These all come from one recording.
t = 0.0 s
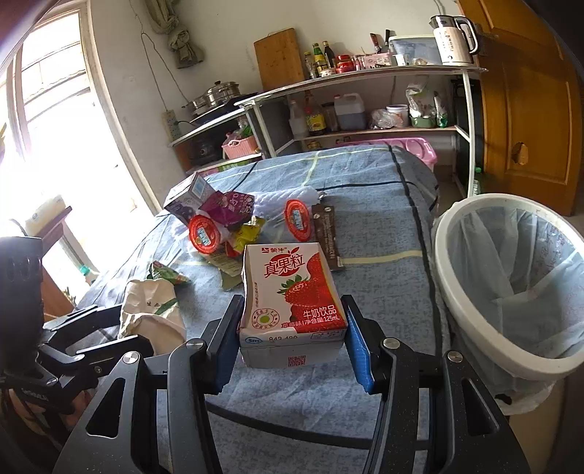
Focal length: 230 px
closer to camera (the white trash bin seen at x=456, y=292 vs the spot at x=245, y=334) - the spot at x=245, y=334
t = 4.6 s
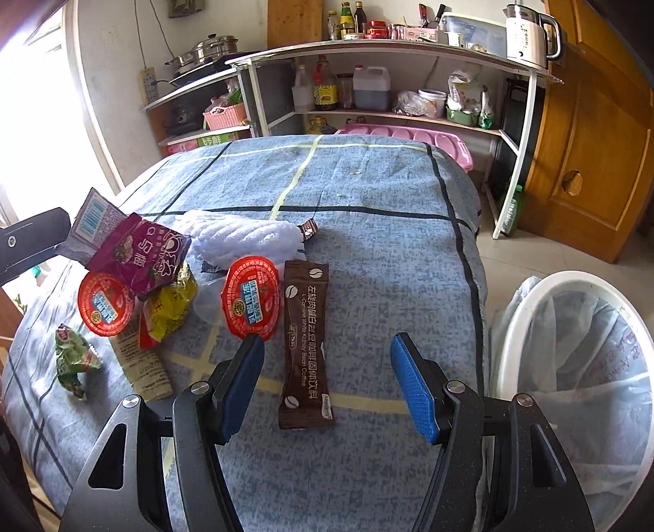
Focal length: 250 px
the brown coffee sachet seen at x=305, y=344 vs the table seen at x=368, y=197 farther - the table
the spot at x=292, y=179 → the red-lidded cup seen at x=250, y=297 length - 18.7 cm
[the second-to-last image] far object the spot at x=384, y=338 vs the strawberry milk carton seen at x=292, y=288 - the strawberry milk carton seen at x=292, y=288
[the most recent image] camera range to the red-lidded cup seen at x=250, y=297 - 12.5 cm
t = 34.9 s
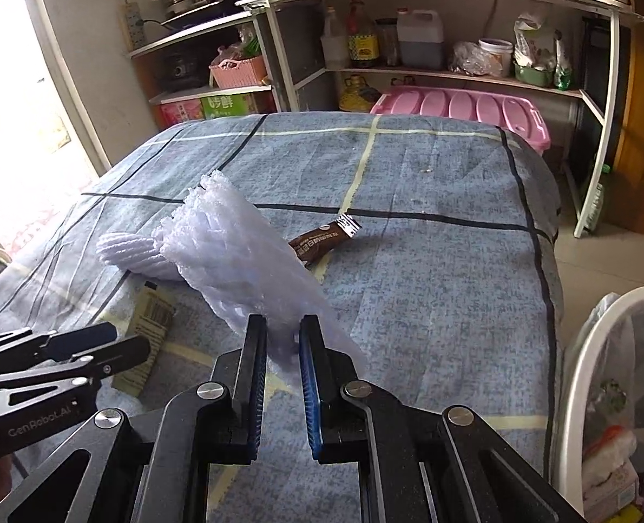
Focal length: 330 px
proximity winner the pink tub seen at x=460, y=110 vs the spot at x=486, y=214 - the spot at x=486, y=214
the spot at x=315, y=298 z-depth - 12.2 cm
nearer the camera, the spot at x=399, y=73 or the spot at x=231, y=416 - the spot at x=231, y=416
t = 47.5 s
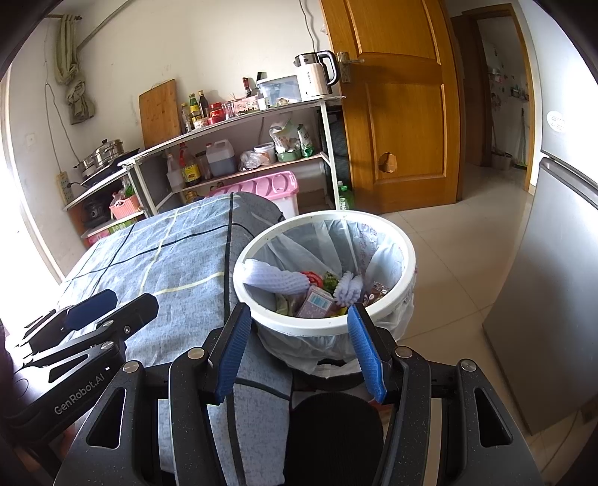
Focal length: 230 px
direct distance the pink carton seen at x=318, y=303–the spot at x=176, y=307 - 19.4 cm
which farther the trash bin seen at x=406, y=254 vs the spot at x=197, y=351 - the trash bin seen at x=406, y=254
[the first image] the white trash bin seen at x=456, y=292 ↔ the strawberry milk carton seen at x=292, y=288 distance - 12.9 cm
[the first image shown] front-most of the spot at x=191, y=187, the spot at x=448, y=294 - the spot at x=448, y=294
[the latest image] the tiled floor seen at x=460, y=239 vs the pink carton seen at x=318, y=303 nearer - the pink carton
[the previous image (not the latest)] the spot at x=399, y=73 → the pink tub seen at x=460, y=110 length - 36.9 cm
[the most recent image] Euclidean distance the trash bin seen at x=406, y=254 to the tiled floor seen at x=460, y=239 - 106.9 cm
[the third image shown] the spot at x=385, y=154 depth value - 34.0 cm
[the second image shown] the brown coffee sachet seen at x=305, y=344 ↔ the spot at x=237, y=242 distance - 7.6 cm
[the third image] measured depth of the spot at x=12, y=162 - 187.8 cm
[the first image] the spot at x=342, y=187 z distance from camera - 32.2 cm
